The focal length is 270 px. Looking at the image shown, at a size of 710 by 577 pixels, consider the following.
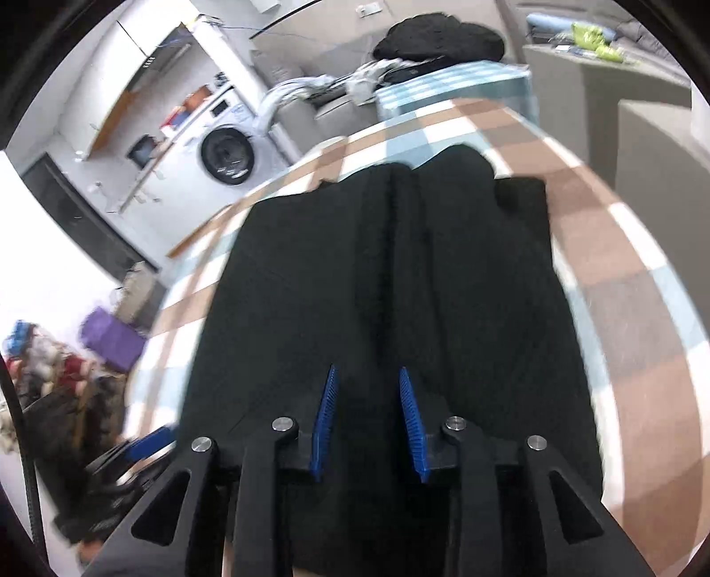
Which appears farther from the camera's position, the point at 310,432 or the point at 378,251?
the point at 378,251

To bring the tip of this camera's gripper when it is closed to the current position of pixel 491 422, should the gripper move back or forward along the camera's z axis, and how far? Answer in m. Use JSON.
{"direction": "back", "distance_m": 0.021}

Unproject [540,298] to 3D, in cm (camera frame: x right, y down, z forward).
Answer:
(9.6, -0.5, 12.9)

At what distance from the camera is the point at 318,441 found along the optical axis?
7.0 centimetres

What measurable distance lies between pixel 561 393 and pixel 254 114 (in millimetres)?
2107

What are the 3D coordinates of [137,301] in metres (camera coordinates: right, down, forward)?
(-1.307, -0.027, 1.143)

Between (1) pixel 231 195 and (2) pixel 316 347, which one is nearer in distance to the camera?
(2) pixel 316 347

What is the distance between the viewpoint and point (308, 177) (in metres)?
0.431

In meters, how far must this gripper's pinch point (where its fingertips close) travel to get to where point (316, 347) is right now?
0.058

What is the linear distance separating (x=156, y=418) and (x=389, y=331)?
364 millimetres

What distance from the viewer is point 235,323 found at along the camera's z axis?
0.750 ft

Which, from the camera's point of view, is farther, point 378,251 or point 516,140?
point 516,140

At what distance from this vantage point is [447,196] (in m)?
0.202

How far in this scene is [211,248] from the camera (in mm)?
488

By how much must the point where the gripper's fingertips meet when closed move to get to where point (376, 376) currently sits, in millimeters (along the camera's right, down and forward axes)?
(4, 1, 13)

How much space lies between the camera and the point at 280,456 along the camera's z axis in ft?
0.207

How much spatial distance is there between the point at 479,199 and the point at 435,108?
1.173 feet

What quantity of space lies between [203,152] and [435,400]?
7.217 ft

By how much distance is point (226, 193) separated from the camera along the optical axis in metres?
1.900

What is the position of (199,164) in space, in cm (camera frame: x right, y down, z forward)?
(-132.0, -111.3, 163.1)

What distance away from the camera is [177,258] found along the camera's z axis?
2.412m

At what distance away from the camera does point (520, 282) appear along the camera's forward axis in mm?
138

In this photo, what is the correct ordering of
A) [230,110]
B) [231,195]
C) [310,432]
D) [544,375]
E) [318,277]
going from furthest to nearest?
[231,195] → [230,110] → [318,277] → [544,375] → [310,432]

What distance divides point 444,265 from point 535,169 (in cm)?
16.9

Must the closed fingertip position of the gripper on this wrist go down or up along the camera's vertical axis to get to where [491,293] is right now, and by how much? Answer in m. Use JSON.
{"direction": "up", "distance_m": 0.044}

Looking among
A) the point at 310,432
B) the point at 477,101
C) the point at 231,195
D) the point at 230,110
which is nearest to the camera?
the point at 310,432

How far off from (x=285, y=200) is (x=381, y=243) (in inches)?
7.77
